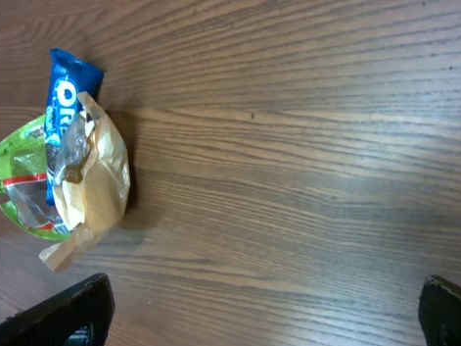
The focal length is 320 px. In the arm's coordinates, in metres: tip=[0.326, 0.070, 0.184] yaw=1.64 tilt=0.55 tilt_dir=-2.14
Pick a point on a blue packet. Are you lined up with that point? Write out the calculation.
Blue packet: pixel (76, 76)
Where the gripper would land: (366, 193)
Error right in the image ≈ -0.341 m
Error up in the image ≈ 0.118 m
Image right, in the arm's axes = (cos(yaw), sin(yaw)) = (cos(1.64), sin(1.64)) = (-0.069, 0.998)
Image up, in the arm's axes = (-sin(yaw), cos(yaw)) = (-0.998, -0.069)
Move = error right × image right + error up × image up = -0.341 × (-0.069, 0.998) + 0.118 × (-0.998, -0.069) = (-0.094, -0.348) m
Target = tip + move = (0.326, 0.070) + (-0.094, -0.348) = (0.232, -0.278) m
Length of the move = √((-0.094)² + (-0.348)²) = 0.360 m
Lined up (within 0.02 m)? 0.360 ≥ 0.02, so no
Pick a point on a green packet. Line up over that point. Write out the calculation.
Green packet: pixel (7, 172)
Where the gripper would land: (366, 193)
Error right in the image ≈ -0.430 m
Error up in the image ≈ 0.001 m
Image right, in the arm's axes = (cos(yaw), sin(yaw)) = (cos(1.64), sin(1.64)) = (-0.069, 0.998)
Image up, in the arm's axes = (-sin(yaw), cos(yaw)) = (-0.998, -0.069)
Move = error right × image right + error up × image up = -0.430 × (-0.069, 0.998) + 0.001 × (-0.998, -0.069) = (0.029, -0.429) m
Target = tip + move = (0.326, 0.070) + (0.029, -0.429) = (0.355, -0.359) m
Length of the move = √(0.029² + (-0.429)²) = 0.430 m
Lined up to begin with (within 0.02 m)? 0.430 ≥ 0.02, so no
